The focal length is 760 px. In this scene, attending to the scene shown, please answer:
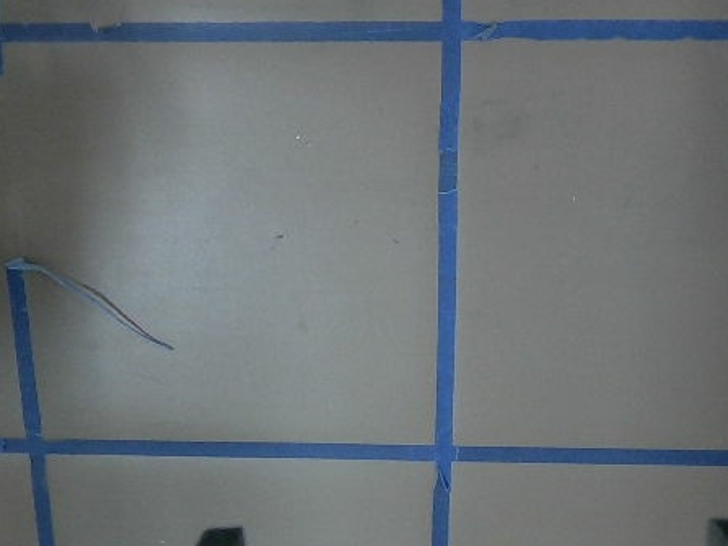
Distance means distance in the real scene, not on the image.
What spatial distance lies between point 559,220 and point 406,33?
130 mm

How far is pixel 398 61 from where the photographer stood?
15.77 inches

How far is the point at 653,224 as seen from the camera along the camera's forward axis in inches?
16.01

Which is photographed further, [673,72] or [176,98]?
[176,98]

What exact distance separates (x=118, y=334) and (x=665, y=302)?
31.5cm

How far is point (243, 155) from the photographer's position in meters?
0.421

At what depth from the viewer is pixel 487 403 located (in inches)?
17.36

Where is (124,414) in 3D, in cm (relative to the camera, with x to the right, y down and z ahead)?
(-14.3, 8.5, 46.5)

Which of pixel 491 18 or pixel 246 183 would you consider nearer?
pixel 491 18

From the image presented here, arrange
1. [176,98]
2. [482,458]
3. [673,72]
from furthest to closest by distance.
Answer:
[482,458] → [176,98] → [673,72]

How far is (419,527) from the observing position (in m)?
0.464

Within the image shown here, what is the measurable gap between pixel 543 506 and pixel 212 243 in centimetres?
25.0

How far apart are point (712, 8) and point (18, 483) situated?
1.591ft

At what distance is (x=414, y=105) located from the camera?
0.405m

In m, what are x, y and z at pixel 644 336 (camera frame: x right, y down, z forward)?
(0.159, 0.036, 0.422)

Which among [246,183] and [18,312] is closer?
[246,183]

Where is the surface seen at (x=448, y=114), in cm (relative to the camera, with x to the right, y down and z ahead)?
(4.5, -8.5, 40.4)

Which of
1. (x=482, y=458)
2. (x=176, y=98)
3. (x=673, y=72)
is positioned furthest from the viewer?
(x=482, y=458)

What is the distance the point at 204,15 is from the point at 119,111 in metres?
0.070

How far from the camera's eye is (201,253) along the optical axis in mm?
436

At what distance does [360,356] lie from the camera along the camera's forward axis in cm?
44.2

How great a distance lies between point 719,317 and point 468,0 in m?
0.223

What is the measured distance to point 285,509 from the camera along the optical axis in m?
0.470
